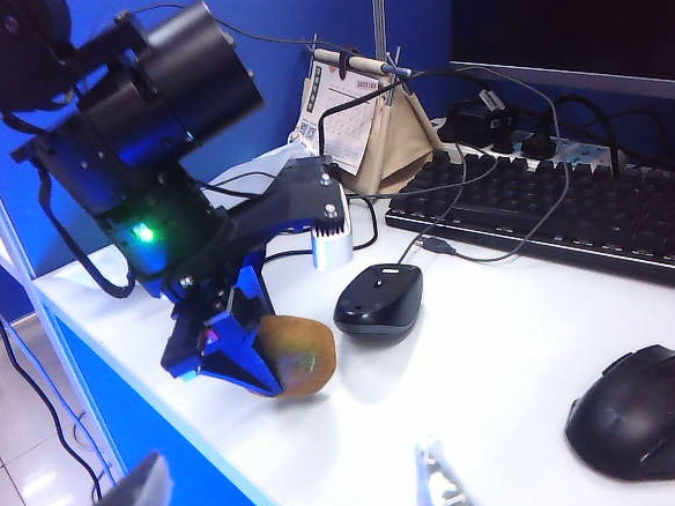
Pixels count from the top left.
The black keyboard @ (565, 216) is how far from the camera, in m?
Looks like 0.485 metres.
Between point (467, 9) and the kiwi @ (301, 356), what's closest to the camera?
The kiwi @ (301, 356), it seems.
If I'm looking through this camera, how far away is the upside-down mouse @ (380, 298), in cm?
The camera is 40.2 centimetres from the upside-down mouse @ (380, 298).
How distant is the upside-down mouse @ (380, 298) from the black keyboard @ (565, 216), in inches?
Somewhere around 8.2 inches.
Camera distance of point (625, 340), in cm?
I'd estimate 39.5 centimetres.
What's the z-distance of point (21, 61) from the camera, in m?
Maybe 0.247 metres.
